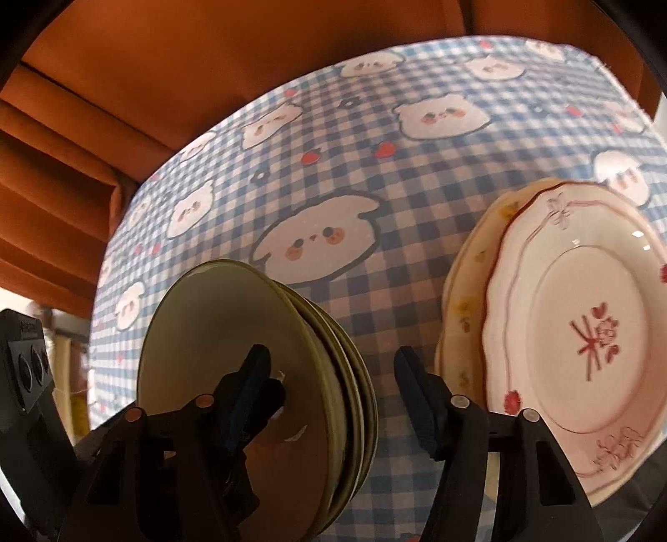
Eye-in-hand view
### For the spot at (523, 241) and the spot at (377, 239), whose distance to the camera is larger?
spot at (377, 239)

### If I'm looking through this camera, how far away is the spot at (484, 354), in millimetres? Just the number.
95

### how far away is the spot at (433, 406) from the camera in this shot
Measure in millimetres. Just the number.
73

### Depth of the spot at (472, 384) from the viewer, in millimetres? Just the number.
99

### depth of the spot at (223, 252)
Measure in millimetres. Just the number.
249

